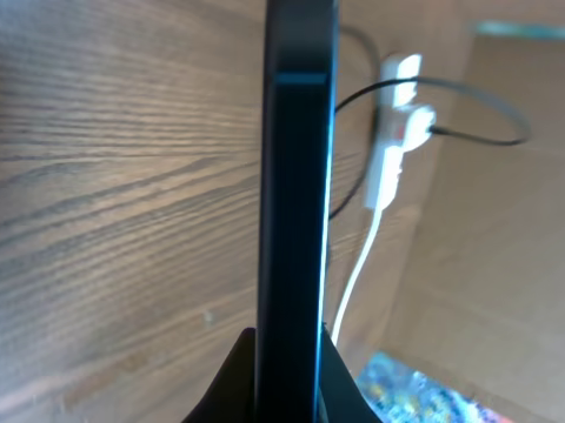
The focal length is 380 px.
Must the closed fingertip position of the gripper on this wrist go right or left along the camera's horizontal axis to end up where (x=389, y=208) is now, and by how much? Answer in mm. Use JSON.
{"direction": "right", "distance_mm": 190}

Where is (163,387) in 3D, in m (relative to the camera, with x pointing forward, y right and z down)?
(0.294, -0.093, 0.138)

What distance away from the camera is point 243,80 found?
0.264 meters

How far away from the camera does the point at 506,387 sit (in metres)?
0.890

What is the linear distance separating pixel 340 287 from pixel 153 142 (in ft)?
1.421

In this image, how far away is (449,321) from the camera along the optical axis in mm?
939

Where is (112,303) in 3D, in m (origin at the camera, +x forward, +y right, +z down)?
(0.228, -0.103, 0.056)

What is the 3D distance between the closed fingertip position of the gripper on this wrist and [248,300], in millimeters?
274

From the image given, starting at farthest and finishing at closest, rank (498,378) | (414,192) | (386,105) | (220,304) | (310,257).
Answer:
(498,378) > (414,192) > (386,105) > (220,304) > (310,257)

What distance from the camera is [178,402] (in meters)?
0.318

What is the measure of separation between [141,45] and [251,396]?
18.6cm

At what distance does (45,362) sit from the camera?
0.660ft

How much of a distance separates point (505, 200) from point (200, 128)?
798 mm

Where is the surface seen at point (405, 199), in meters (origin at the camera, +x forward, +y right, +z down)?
(0.752, 0.238, -0.024)

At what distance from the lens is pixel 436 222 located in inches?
36.37

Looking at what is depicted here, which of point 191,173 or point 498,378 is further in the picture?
point 498,378

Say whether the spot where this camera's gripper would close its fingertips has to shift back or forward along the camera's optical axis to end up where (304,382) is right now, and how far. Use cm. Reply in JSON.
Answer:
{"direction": "back", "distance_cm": 3.5}

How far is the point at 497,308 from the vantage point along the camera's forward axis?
0.875 m

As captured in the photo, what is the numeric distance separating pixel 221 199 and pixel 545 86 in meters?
0.789

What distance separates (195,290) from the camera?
11.52 inches

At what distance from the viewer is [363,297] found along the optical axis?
0.716m

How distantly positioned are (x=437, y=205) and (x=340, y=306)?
0.441 m

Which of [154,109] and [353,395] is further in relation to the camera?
[154,109]

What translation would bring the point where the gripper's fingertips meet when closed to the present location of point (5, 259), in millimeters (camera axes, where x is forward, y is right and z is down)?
(73, -121, -12)

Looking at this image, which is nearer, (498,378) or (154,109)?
(154,109)

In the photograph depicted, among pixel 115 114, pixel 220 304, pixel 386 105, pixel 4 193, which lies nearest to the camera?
pixel 4 193

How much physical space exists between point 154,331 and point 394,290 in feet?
2.547
